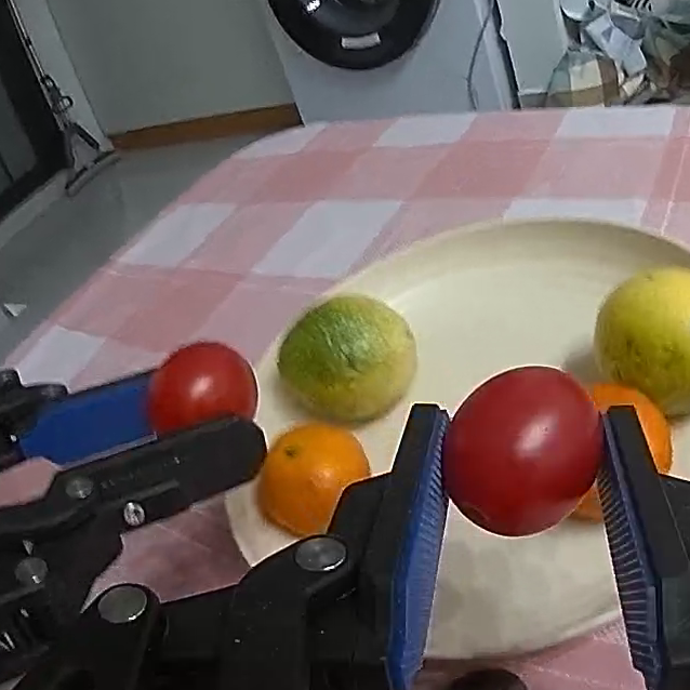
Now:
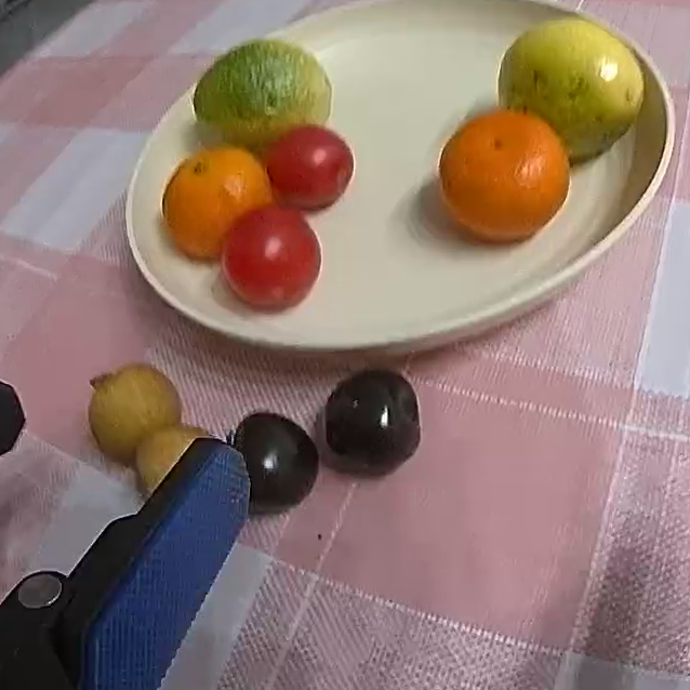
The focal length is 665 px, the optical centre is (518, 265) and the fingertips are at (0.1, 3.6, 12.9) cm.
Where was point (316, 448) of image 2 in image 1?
out of view
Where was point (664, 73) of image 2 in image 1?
out of view
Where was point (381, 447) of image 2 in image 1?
out of view
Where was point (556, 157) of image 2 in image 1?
[656, 430]
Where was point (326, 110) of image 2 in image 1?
[411, 365]
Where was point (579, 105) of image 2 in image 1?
[674, 375]
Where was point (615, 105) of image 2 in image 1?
out of view
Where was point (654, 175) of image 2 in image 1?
out of view
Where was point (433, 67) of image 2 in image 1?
[522, 299]
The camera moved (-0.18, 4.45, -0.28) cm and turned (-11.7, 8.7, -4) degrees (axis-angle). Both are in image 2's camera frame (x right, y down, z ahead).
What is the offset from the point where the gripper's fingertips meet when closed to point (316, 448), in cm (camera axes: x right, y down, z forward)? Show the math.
Same point in image 1: out of view, so can't triangulate
Depth ~ 16.0 cm
Right of the camera ~ -5.2 cm
Down from the camera ~ 4.7 cm
From the fingertips = (right, down, depth) - fingertips = (-5.2, 4.7, 16.0) - (0.1, 3.6, 12.9) = (-5.3, 1.1, 3.1) cm
Between the fingers? no
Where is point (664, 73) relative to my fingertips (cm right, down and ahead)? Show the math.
Same point in image 1: out of view, so can't triangulate
Depth ~ 27.8 cm
Right of the camera ~ 6.4 cm
Down from the camera ~ -8.4 cm
From the fingertips = (right, down, depth) - fingertips = (6.4, -8.4, 27.8) - (0.1, 3.6, 12.9) = (6.3, -12.0, 14.9) cm
Between the fingers? no
